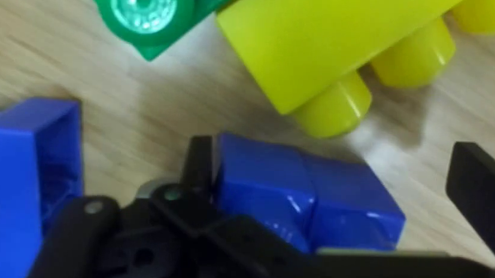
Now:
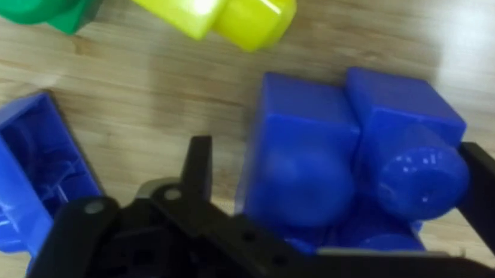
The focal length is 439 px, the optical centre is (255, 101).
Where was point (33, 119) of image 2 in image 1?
[56, 127]
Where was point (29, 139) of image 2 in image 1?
[45, 147]
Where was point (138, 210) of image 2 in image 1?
on the gripper
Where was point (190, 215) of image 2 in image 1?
on the gripper
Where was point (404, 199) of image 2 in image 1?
out of view
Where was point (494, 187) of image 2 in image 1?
on the gripper
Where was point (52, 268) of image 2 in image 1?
on the gripper
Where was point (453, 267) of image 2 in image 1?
on the gripper
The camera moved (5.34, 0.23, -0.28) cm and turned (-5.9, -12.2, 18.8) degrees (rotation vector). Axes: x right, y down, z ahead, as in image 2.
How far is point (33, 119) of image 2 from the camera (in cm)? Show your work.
Match in image 1: (56, 127)
Lens distortion: small
Corrected for the turn = (56, 127) rotated by (5.9, 12.2, -18.8) degrees = (170, 126)
Shift in x = 170 - 33 = 137 px
Pixels from centre = 170 - 255 = -85 px
Depth = (focal length · move right - pixels from centre · move ahead) / shift = (439 · 5.34 - (-85) · (-0.28)) / 137 = (2344.26 - 23.8) / 137 = 2320.46 / 137 = 16.9 cm
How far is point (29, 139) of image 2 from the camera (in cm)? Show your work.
Match in image 1: (45, 147)
Lens distortion: small
Corrected for the turn = (45, 147) rotated by (5.9, 12.2, -18.8) degrees = (167, 146)
Shift in x = 167 - 29 = 138 px
Pixels from centre = 167 - 255 = -88 px
Depth = (focal length · move right - pixels from centre · move ahead) / shift = (439 · 5.34 - (-88) · (-0.28)) / 138 = (2344.26 - 24.64) / 138 = 2319.62 / 138 = 16.8 cm
